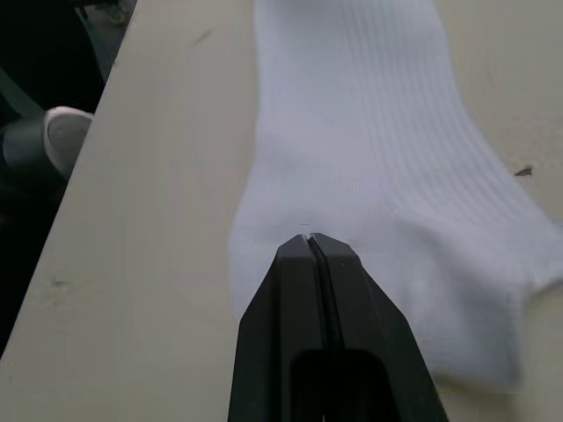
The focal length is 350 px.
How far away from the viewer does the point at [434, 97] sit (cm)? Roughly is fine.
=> roughly 13cm
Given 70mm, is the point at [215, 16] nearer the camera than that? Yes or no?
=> no
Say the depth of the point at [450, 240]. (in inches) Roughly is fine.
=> roughly 4in
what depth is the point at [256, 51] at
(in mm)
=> roughly 160mm
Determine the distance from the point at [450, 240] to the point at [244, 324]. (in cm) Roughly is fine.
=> roughly 6cm
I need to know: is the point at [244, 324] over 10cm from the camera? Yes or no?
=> no
